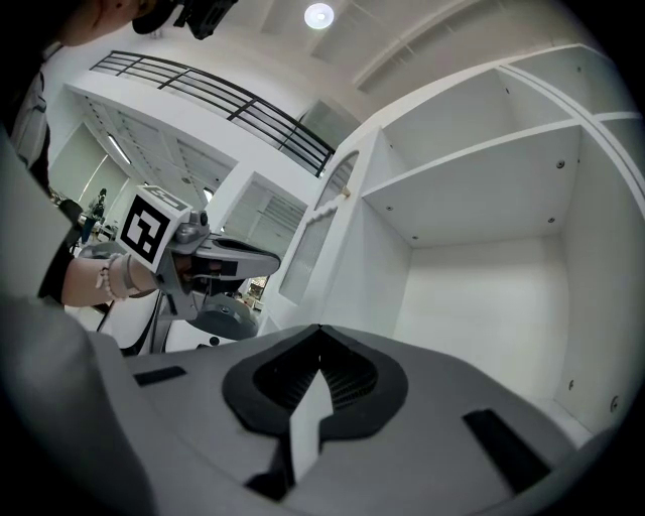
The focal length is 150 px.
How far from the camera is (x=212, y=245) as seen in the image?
0.16m

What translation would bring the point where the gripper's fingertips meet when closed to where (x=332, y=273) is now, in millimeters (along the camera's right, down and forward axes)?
(25, -17, 152)

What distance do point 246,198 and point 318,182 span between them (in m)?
1.37

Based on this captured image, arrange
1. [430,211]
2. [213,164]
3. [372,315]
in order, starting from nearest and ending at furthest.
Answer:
[430,211] < [372,315] < [213,164]

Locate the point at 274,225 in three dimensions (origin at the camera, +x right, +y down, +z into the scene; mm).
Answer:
(-998, -589, 3138)

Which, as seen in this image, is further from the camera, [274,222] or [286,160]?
[274,222]

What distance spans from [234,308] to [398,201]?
0.99m

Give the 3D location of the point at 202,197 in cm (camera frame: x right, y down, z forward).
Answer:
(-308.9, -144.6, 322.1)

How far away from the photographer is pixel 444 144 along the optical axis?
339 mm

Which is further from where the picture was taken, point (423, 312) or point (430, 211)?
point (423, 312)

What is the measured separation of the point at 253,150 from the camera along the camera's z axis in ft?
4.94

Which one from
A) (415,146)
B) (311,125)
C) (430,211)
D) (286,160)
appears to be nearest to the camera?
(430,211)

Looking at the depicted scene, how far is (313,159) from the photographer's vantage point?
2186mm

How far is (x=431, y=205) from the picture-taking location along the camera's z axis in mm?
246

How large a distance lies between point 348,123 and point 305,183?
90.29 inches

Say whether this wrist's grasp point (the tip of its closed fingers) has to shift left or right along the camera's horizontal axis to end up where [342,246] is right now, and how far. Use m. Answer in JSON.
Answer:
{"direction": "right", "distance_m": 0.044}

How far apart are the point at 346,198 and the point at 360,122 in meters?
3.58

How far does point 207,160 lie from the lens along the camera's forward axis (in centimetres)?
192.3

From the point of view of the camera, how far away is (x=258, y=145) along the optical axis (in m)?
1.53

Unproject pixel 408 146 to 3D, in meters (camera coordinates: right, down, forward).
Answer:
(0.291, -0.355, 0.406)

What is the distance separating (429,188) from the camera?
0.22m

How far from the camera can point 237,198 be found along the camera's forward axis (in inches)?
58.74

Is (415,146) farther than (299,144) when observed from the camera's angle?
No

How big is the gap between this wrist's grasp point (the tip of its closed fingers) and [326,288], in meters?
0.14

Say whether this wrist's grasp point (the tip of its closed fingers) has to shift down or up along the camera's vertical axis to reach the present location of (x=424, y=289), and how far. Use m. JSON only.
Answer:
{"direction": "down", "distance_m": 0.040}

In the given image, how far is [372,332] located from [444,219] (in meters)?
0.28

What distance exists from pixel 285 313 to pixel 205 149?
7.172 ft
